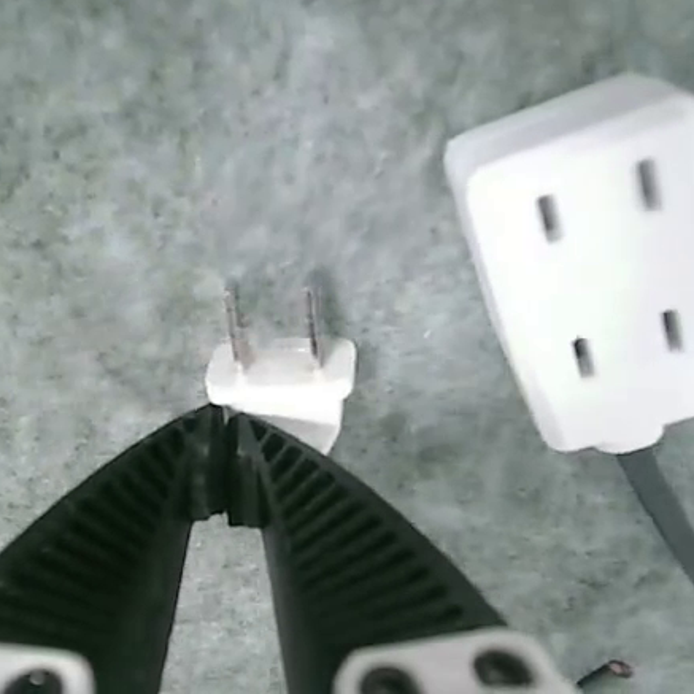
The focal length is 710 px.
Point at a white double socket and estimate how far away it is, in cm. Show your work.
Pixel: (597, 258)
Opposite edges: (563, 94), (666, 427)
Size in pixels = √((666 − 563)² + (427 − 94)²) = 349 px
Real size ≈ 5.0 cm
Distance from the camera = focal length × real size ÷ size in pixels = 710 × 5.0 ÷ 349 = 10.2 cm
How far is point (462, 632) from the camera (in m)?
0.082
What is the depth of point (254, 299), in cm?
11.8
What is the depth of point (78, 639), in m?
0.081
